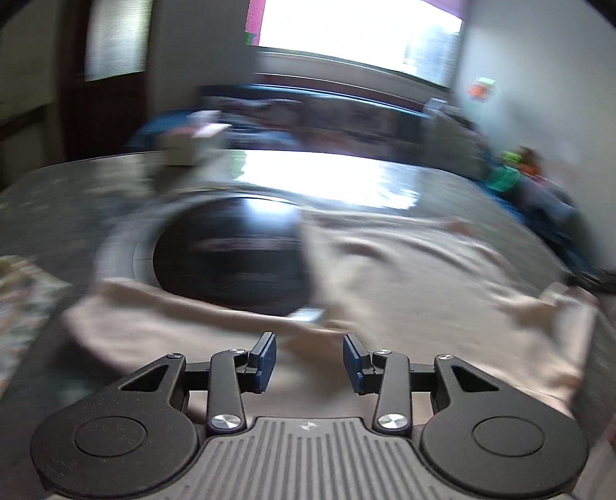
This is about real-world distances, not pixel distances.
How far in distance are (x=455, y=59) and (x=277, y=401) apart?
3633 millimetres

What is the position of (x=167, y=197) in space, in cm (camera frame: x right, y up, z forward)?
(-20.4, 10.4, 36.5)

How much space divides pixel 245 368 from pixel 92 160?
637 millimetres

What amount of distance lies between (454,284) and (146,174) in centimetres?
49.3

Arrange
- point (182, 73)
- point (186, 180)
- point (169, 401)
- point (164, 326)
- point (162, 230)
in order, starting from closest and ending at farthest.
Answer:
point (169, 401)
point (164, 326)
point (162, 230)
point (186, 180)
point (182, 73)

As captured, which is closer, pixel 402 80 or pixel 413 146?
pixel 413 146

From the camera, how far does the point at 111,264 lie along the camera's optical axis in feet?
0.81

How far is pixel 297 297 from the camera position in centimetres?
25.9

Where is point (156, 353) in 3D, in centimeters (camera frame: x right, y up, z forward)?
(-11.4, -6.3, 18.6)

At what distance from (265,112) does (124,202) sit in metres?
1.54

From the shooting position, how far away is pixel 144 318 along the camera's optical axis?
0.21 metres

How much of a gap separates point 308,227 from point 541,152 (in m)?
2.40

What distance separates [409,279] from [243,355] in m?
0.23

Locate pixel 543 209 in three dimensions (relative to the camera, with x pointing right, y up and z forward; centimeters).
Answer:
(144.3, 37.2, 130.2)

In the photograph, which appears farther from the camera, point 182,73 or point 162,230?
point 182,73

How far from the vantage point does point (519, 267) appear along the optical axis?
0.37 metres

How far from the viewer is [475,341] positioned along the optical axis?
0.766 feet

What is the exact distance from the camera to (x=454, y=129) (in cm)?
186.7

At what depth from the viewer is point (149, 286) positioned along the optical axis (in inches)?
9.33

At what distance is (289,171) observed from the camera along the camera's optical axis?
48.8 cm

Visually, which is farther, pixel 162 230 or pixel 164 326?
pixel 162 230

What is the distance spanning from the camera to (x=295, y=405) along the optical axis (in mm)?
173

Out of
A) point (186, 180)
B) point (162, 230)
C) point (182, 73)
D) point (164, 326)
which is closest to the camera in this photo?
point (164, 326)
